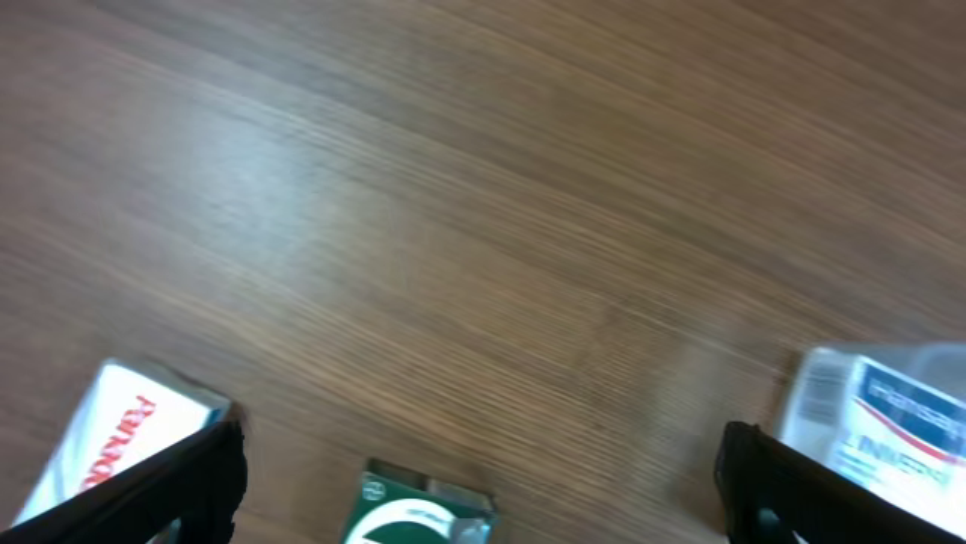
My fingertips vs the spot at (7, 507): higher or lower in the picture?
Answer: higher
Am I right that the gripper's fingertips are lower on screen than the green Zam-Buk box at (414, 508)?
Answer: no
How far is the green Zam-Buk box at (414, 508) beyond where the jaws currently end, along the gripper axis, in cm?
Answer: about 7.4 cm
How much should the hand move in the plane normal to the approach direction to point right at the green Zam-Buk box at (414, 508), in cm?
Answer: left: 3.0 cm; down: 11.2 cm
